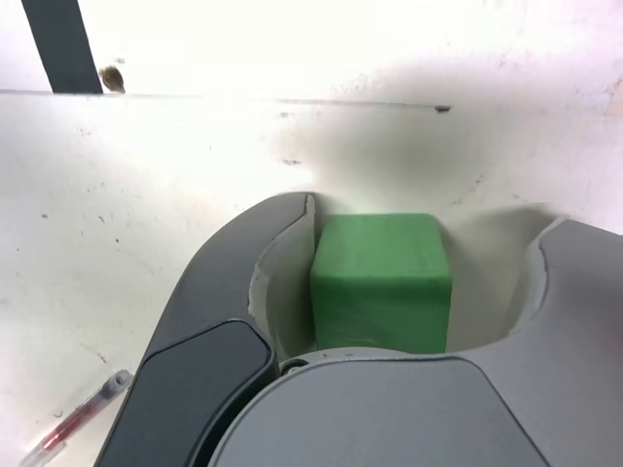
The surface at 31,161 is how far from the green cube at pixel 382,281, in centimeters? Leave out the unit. 14.6
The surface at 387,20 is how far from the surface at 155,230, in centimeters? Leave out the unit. 11.7
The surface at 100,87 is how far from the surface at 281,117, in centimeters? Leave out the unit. 6.5
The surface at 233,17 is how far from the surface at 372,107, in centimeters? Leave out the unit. 5.1
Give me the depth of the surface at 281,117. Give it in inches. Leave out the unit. 5.0
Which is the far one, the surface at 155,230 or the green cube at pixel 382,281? surface at 155,230
